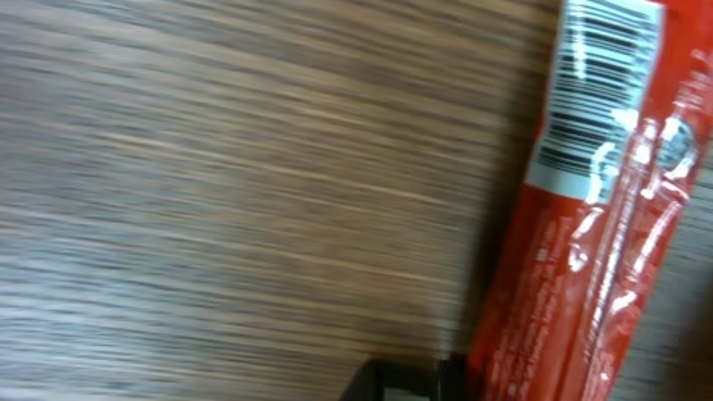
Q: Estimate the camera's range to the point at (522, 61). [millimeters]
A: 80 mm
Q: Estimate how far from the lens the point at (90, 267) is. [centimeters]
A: 8.8 cm
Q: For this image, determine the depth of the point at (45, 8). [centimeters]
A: 7.6 cm
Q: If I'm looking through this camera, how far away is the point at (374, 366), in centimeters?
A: 9.0 cm
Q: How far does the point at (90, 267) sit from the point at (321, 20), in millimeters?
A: 56 mm
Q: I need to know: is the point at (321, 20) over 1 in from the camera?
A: yes
